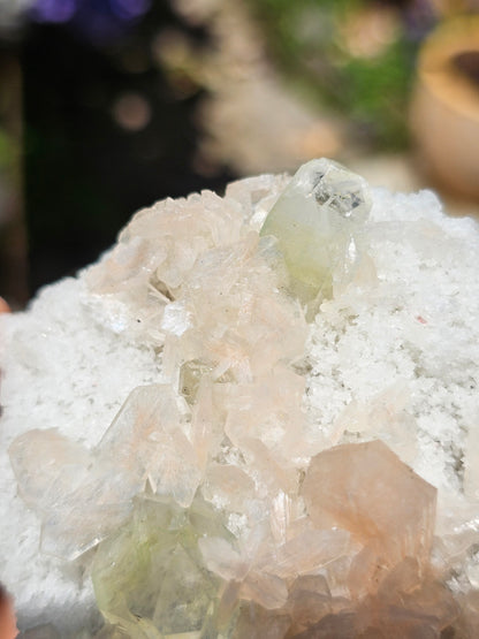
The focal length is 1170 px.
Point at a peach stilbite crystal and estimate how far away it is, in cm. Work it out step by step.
Location: (372, 502)
Opposite edges: (314, 457), (430, 547)
Apparent span = sqrt((430 - 314)**2 + (547 - 457)**2) = 147 px
Actual span ~ 2.0 cm
Depth = focal length * actual span / apparent span = 1170 * 2.0 / 147 = 15.9 cm
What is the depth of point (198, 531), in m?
0.162
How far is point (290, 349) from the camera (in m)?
0.179
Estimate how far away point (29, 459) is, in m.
0.173
